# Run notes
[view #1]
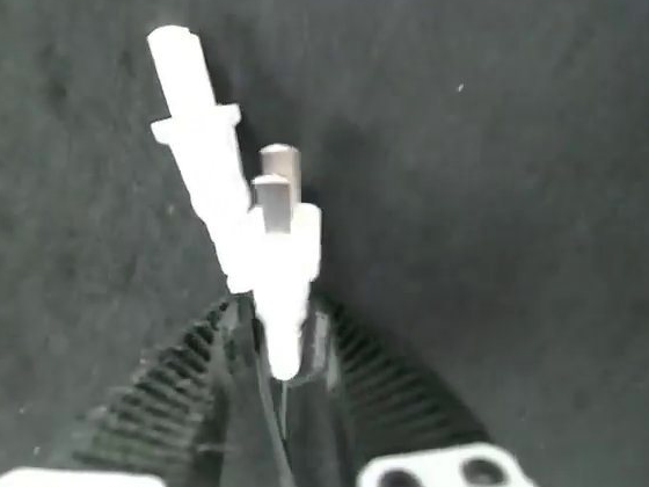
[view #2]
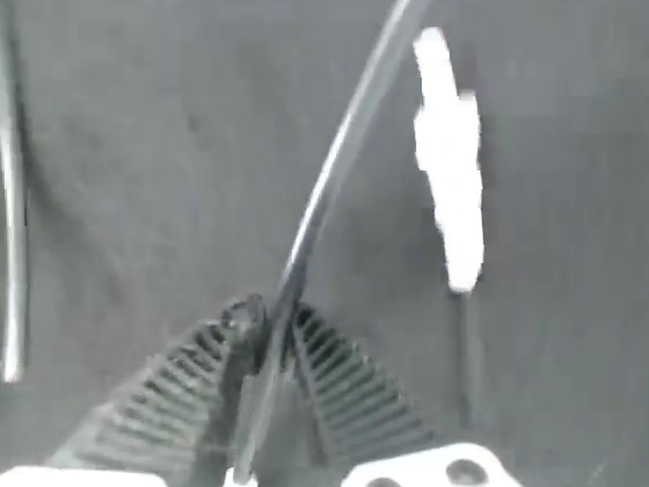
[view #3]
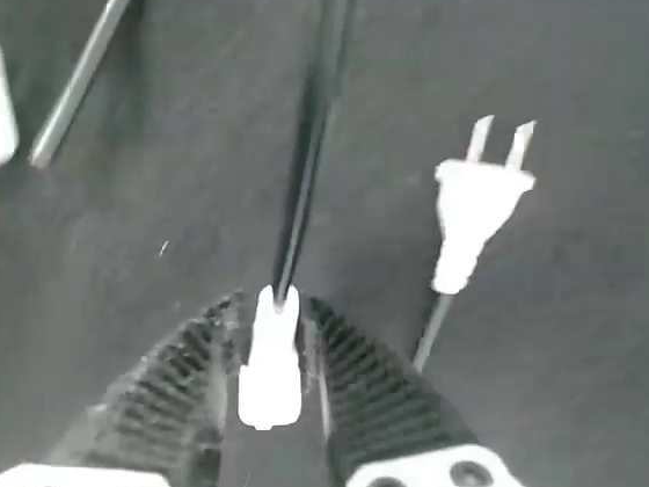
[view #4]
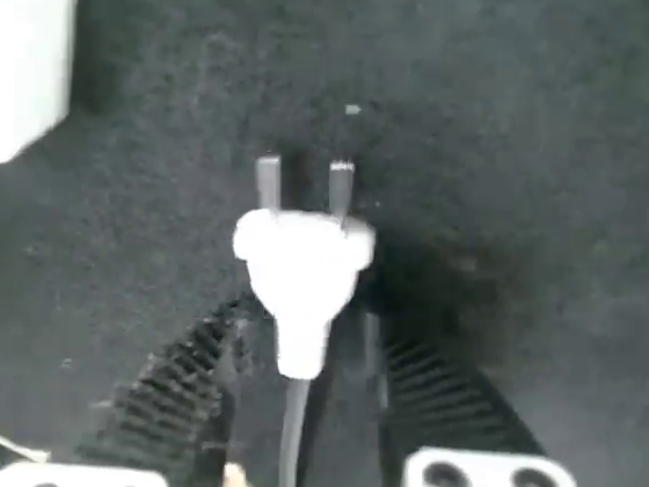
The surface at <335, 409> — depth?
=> Roughly 0.156 m from the viewpoint.
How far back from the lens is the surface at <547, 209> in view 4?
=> That's 0.109 m.
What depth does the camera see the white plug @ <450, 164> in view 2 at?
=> 0.149 m or so.
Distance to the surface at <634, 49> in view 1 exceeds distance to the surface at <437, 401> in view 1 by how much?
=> Roughly 0.026 m.
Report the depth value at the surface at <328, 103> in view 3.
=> It's 0.156 m away.
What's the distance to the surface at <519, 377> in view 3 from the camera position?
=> It's 0.195 m away.
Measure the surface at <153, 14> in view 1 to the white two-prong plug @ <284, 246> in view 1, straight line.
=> The distance is about 0.058 m.
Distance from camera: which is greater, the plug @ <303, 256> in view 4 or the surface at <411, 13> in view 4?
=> The plug @ <303, 256> in view 4 is the more distant one.
